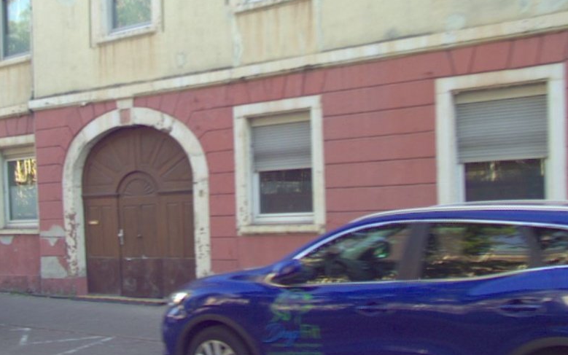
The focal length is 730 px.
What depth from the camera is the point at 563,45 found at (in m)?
9.21

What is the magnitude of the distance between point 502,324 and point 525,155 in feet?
16.4

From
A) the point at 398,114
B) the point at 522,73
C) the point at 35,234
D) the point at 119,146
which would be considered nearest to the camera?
the point at 522,73

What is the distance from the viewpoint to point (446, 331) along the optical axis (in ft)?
16.7

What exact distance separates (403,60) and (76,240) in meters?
6.39

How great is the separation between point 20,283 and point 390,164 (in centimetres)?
763

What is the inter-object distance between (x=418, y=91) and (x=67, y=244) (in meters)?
6.65

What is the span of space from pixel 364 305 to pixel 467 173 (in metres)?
4.94

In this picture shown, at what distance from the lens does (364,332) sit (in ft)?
17.5

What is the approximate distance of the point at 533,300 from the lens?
4.78 metres

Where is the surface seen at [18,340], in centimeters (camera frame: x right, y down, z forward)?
(-350, 209, 910)

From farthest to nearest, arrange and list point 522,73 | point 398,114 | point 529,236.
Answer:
point 398,114
point 522,73
point 529,236

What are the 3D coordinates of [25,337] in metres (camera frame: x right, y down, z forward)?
(-3.52, 2.12, 9.41)

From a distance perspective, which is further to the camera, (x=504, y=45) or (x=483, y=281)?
(x=504, y=45)

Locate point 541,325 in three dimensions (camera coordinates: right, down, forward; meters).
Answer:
(1.55, 0.90, 4.80)

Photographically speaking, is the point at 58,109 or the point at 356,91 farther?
the point at 58,109

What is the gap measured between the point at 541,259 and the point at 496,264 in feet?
0.87

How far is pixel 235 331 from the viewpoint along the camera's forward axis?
6.00m

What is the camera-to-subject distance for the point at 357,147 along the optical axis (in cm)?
1030

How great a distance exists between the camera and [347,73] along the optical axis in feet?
34.0

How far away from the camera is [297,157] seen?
35.8ft

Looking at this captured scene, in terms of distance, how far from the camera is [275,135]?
11.1 m

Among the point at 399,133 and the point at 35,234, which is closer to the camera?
the point at 399,133
